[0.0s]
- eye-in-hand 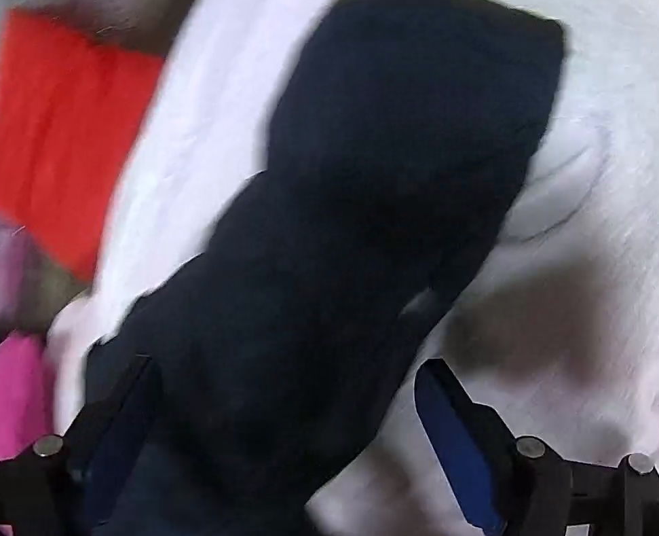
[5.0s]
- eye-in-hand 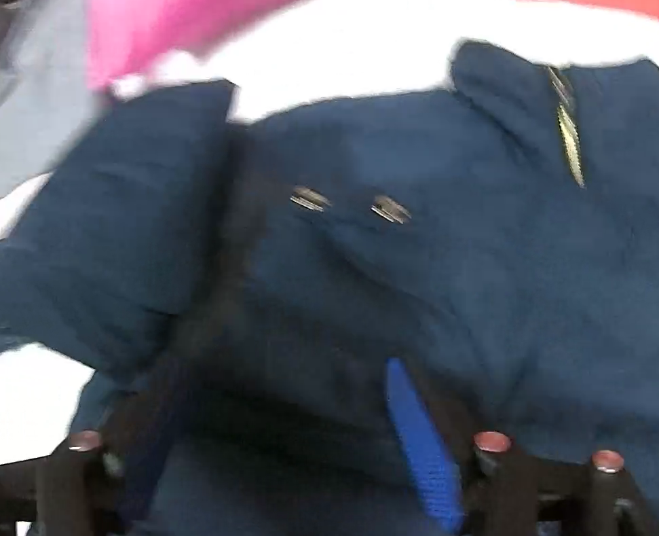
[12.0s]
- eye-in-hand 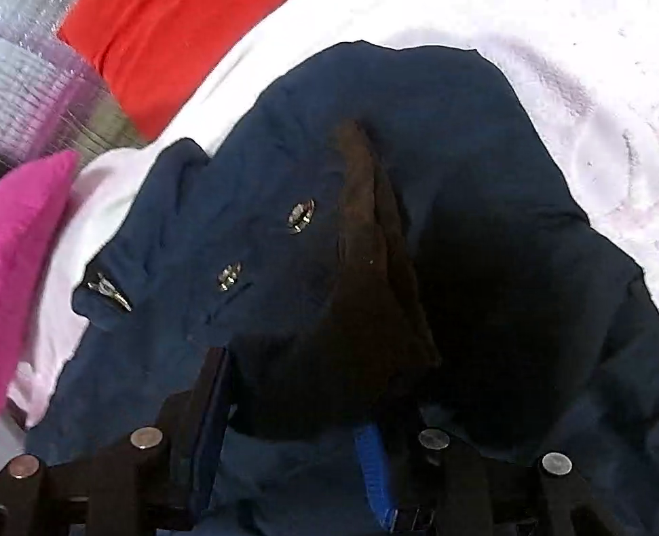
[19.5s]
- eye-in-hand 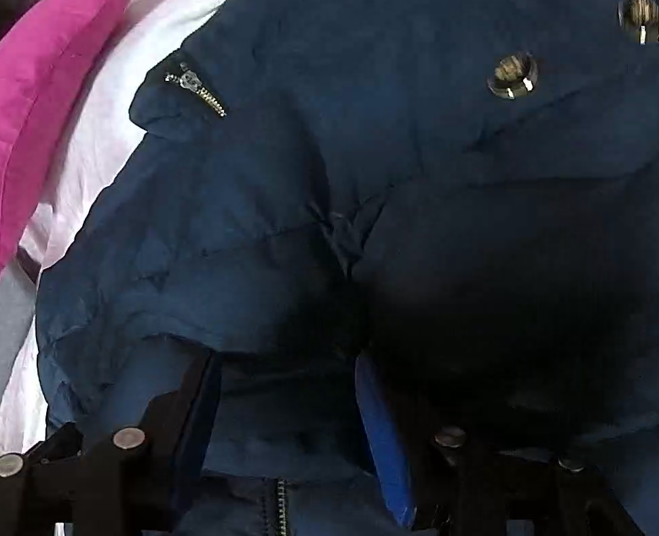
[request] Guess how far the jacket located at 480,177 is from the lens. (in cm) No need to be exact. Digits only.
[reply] 13
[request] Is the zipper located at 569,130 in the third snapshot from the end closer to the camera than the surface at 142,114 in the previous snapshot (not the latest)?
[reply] Yep
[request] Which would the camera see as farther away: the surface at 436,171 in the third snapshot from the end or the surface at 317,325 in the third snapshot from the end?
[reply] surface at 436,171 in the third snapshot from the end
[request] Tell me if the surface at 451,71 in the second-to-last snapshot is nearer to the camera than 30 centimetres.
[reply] Yep
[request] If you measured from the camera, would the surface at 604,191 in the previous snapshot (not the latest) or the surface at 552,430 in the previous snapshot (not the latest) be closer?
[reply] surface at 552,430 in the previous snapshot (not the latest)
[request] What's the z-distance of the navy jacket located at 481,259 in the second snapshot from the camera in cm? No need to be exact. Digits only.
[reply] 17
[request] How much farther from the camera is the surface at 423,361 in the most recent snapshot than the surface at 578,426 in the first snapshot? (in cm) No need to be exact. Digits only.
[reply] 4
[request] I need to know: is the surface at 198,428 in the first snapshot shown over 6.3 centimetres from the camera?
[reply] Yep
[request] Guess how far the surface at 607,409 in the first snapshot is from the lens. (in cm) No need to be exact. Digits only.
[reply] 8
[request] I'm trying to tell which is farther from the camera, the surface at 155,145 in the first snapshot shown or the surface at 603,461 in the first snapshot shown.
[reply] surface at 155,145 in the first snapshot shown
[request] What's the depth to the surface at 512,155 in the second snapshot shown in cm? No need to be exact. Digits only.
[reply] 22
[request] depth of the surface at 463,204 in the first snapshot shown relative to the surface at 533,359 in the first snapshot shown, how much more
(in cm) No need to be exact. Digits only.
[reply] 2
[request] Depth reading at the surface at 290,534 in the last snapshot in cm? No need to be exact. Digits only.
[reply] 13
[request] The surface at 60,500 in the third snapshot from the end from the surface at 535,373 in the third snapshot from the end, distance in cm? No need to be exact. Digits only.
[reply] 15
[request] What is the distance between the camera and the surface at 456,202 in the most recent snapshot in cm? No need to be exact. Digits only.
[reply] 13
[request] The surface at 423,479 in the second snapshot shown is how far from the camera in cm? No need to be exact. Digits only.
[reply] 9
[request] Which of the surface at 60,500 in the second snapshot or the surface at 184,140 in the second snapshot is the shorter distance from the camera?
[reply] surface at 60,500 in the second snapshot
